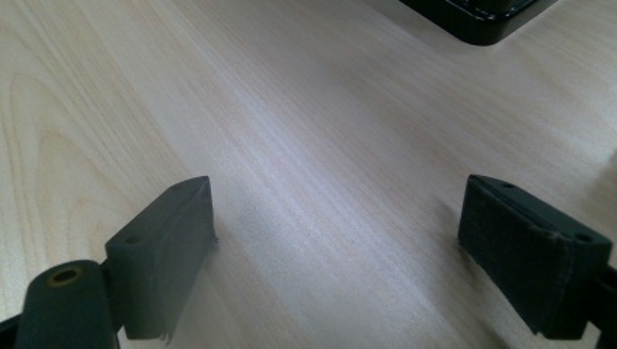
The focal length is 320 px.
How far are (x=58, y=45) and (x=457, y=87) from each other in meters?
0.185

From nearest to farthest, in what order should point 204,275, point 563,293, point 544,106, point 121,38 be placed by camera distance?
point 563,293, point 204,275, point 544,106, point 121,38

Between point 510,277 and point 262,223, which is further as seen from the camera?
point 262,223

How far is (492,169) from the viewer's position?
4.49 inches

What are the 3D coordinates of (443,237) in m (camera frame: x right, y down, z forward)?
(0.044, 0.021, 0.102)

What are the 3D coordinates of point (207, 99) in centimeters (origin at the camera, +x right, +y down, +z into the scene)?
(-4.2, -3.1, 13.2)

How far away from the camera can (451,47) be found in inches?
5.72

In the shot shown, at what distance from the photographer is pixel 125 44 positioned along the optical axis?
150 millimetres

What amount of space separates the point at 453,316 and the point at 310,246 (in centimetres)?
4.6

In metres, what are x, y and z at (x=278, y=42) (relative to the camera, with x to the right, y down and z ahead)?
(-0.014, -0.062, 0.148)

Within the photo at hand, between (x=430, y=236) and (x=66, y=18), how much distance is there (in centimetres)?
20.0

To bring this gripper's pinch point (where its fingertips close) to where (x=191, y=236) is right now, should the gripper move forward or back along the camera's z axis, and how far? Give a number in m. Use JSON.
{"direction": "back", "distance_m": 0.036}

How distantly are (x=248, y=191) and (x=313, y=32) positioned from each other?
0.088 meters

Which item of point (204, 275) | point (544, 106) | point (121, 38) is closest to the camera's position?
point (204, 275)

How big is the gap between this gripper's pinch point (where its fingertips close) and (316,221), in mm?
13

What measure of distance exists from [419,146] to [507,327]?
2.51 inches

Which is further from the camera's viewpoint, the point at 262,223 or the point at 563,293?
the point at 262,223

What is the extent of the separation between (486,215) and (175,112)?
0.116 metres

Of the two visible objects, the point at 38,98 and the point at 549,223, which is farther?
the point at 38,98

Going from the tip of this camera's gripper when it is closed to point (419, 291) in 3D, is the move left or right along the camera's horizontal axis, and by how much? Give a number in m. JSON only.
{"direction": "right", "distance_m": 0.025}

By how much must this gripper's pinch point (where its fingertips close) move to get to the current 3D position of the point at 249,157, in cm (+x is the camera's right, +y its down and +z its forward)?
(-3.1, -1.3, 0.5)

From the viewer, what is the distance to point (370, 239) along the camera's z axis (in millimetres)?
102

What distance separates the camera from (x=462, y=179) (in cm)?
11.2

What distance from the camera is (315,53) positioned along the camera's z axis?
14.4cm

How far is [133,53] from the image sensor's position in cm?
14.7

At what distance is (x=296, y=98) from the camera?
131mm

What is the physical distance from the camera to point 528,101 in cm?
12.9
